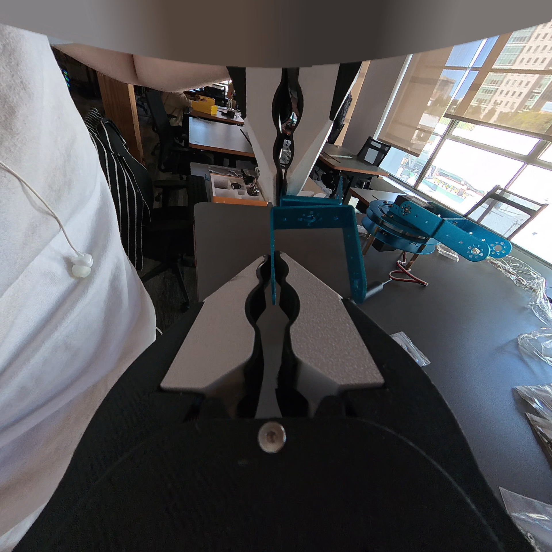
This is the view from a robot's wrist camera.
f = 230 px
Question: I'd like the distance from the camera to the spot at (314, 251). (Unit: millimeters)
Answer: 371

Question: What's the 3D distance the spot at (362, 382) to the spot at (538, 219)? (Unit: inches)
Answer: 158

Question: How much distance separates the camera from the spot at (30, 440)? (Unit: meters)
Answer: 0.15

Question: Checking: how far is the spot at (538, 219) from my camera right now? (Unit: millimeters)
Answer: 2652

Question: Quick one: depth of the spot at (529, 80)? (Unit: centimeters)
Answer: 265

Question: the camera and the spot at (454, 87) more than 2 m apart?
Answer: yep

